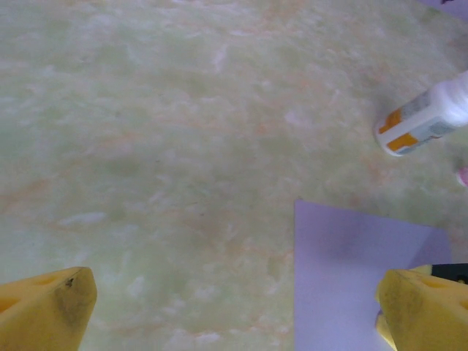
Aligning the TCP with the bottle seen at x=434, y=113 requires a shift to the right.
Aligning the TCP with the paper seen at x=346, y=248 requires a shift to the right.
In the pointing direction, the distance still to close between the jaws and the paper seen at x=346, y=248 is 14cm.
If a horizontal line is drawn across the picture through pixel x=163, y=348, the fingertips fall above it.
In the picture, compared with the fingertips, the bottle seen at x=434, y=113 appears higher.
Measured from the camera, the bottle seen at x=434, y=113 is 28cm away.
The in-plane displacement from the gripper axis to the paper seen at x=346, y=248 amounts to 10cm right and 12cm down.
